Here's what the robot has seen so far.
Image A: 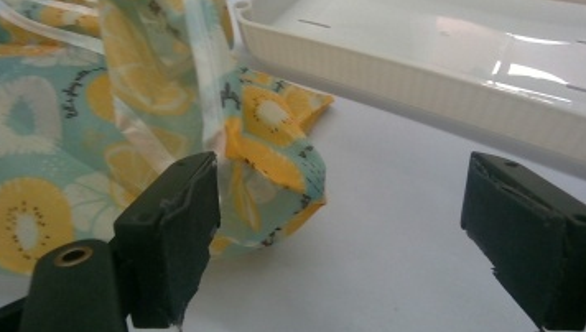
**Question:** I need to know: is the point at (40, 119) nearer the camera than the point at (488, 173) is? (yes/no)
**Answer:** No

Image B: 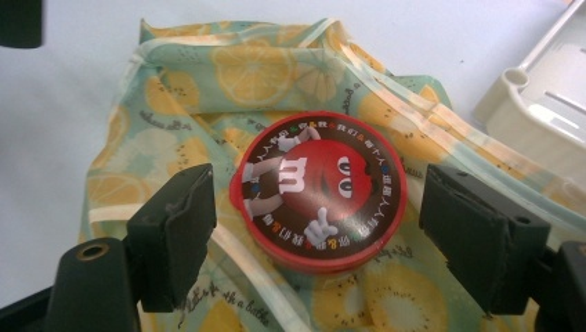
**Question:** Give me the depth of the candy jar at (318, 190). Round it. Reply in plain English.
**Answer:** Looks like 0.11 m.

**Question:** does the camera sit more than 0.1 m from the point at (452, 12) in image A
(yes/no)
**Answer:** Yes

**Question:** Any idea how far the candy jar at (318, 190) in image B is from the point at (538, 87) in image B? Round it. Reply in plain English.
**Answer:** Approximately 0.22 m.

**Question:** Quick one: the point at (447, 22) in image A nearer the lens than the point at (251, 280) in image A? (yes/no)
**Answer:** No

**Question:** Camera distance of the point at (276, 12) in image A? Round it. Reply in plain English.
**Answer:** The camera is 0.34 m from the point at (276, 12) in image A.

